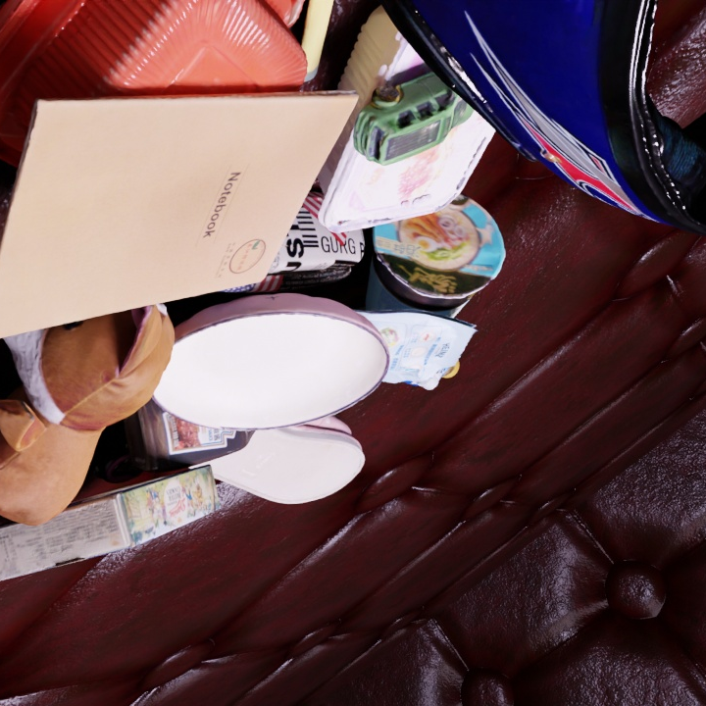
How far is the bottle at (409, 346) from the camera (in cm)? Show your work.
Edges: (359, 313), (471, 333)
Real size ~ 12.0 cm
Size in the image = sqrt((471 - 359)**2 + (333 - 313)**2) = 114 px
Focal length ~ 900 px
Distance = focal length * real size / size in the image = 900 * 12.0 / 114 = 94.7 cm
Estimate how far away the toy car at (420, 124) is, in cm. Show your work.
Edges: (362, 155), (445, 85)
Real size ~ 6.8 cm
Size in the image = sqrt((445 - 362)**2 + (155 - 85)**2) = 109 px
Distance = focal length * real size / size in the image = 900 * 6.8 / 109 = 56.1 cm
